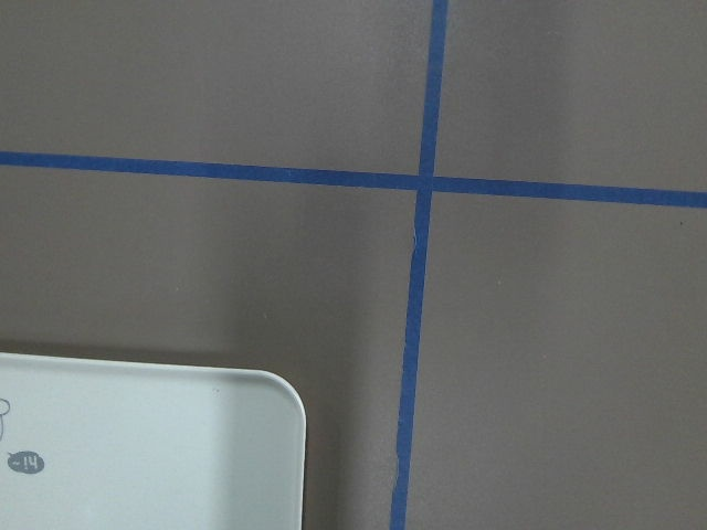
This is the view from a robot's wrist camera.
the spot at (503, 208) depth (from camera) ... 0.339 m.
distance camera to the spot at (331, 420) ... 0.348 m.
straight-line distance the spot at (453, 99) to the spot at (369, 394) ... 0.207 m.
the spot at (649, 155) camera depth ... 0.330 m.
